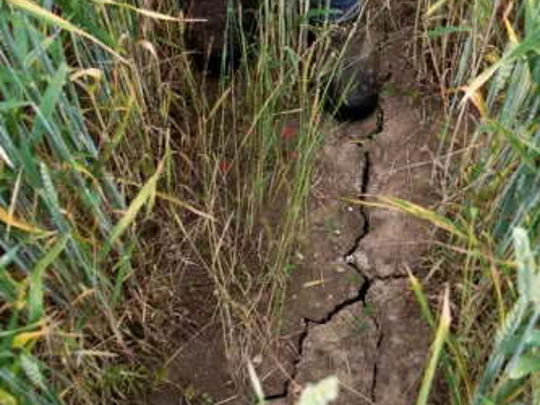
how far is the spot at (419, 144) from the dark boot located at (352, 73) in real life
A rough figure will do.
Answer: 0.2 meters.
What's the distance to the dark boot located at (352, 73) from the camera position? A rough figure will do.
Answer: 1.8 meters.
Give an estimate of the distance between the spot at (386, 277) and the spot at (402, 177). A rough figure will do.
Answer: 0.2 meters.
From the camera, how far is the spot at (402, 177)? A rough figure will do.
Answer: 1.7 meters.
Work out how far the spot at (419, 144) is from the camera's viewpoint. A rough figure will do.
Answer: 1.8 meters.
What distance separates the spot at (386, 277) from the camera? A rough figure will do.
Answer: 1.6 meters.
